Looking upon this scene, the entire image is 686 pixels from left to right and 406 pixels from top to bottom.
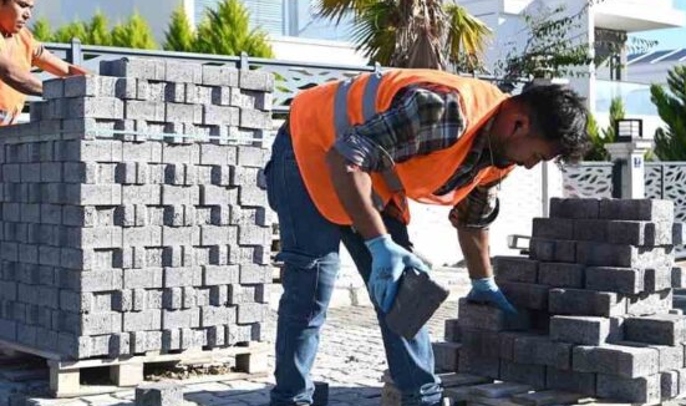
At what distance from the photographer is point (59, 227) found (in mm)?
5504

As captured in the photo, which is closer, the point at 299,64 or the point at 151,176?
the point at 151,176

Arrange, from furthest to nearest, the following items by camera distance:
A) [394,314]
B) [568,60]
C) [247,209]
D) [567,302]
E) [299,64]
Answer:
1. [568,60]
2. [299,64]
3. [247,209]
4. [567,302]
5. [394,314]

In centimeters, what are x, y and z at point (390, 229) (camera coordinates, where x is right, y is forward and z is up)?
(21, 467, -12)

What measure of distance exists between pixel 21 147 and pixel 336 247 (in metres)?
2.42

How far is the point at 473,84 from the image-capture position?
4242mm

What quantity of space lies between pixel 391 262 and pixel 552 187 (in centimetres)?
1292

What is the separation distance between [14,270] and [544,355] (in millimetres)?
3064

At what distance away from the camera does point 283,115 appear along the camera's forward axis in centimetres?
1322

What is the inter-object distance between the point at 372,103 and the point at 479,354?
66.3 inches

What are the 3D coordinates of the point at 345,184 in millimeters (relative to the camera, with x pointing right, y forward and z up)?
(9, 3864, 67)

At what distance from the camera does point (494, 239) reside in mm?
15775

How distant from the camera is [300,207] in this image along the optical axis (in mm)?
4349

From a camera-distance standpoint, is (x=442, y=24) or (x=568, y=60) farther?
(x=568, y=60)

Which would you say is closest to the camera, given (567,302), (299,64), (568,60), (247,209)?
(567,302)

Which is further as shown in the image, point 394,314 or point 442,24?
point 442,24

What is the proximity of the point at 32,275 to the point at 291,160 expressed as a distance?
212 cm

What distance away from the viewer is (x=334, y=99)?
4214mm

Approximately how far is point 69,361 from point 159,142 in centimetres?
126

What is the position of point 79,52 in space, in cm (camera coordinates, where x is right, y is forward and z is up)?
(-282, 1113, 160)

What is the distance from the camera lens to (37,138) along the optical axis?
18.9ft

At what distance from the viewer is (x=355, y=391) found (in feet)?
19.5

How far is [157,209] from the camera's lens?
5.66 m
